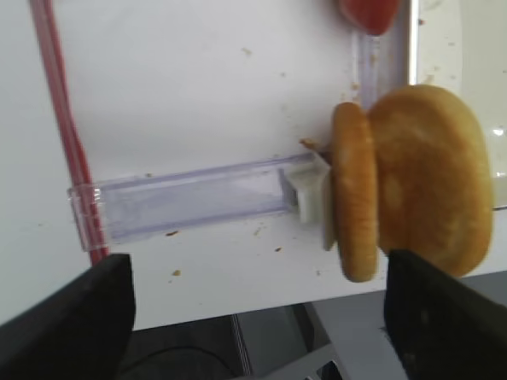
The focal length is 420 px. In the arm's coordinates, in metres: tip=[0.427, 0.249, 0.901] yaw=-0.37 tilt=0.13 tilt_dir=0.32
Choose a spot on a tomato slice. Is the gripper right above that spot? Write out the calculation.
Tomato slice: at (373, 16)
Going straight down, the gripper lands at: (234, 169)
Gap right in the picture ~ 0.060 m
Gap up in the picture ~ 0.079 m
Picture right, in the arm's axes = (cos(yaw), sin(yaw)) = (cos(-0.37), sin(-0.37)) = (0.932, -0.362)
Picture up, in the arm's axes = (-sin(yaw), cos(yaw)) = (0.362, 0.932)
Move = gap right * picture right + gap up * picture up = 0.060 * (0.932, -0.362) + 0.079 * (0.362, 0.932) = (0.085, 0.052) m
Target = tip + move = (0.427, 0.249) + (0.085, 0.052) = (0.512, 0.301) m
Distance to move = sqrt(0.085**2 + 0.052**2) = 0.100 m
Lined up (within 0.02 m)? 0.100 >= 0.02, so no
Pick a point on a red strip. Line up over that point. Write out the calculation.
Red strip: at (45, 29)
Going straight down, the gripper lands at: (234, 169)
Gap right in the picture ~ -0.095 m
Gap up in the picture ~ 0.076 m
Picture right, in the arm's axes = (cos(yaw), sin(yaw)) = (cos(-0.37), sin(-0.37)) = (0.932, -0.362)
Picture up, in the arm's axes = (-sin(yaw), cos(yaw)) = (0.362, 0.932)
Move = gap right * picture right + gap up * picture up = -0.095 * (0.932, -0.362) + 0.076 * (0.362, 0.932) = (-0.061, 0.105) m
Target = tip + move = (0.427, 0.249) + (-0.061, 0.105) = (0.366, 0.354) m
Distance to move = sqrt((-0.061)**2 + 0.105**2) = 0.121 m
Already lined up (within 0.02 m)? 0.121 >= 0.02, so no
